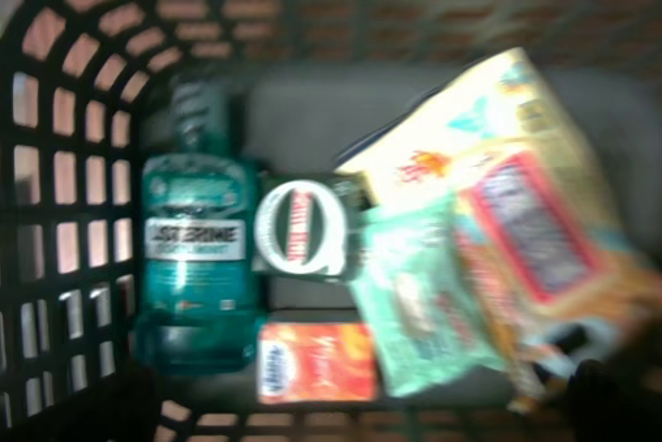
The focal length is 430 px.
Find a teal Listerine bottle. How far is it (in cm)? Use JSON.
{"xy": [200, 318], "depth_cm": 25.5}
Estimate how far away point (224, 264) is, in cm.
25.5
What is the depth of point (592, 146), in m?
0.291
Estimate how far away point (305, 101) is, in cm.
28.4
